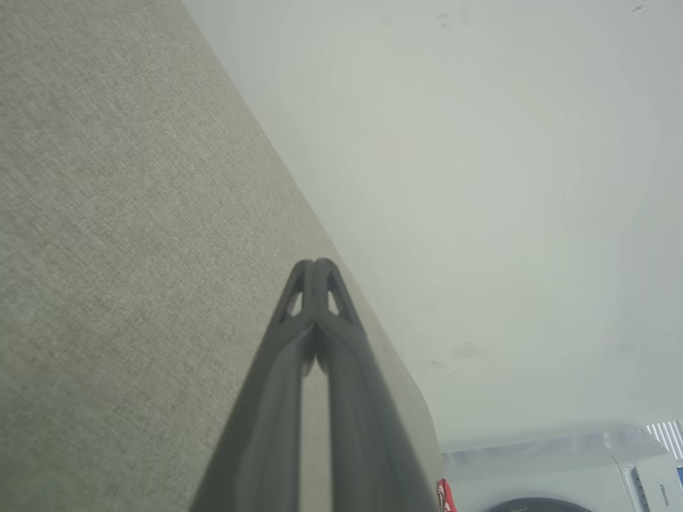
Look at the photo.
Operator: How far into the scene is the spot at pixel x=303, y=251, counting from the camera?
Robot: approximately 35.5cm
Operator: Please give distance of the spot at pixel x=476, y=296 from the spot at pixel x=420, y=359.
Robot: approximately 24.2cm
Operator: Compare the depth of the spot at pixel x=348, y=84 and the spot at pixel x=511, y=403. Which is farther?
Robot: the spot at pixel x=511, y=403
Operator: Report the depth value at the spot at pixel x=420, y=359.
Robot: approximately 90.9cm
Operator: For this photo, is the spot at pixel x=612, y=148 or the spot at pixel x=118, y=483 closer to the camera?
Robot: the spot at pixel x=118, y=483
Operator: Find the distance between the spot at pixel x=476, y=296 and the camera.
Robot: approximately 77.2cm
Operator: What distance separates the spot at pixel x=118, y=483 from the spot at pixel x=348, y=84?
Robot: approximately 53.9cm
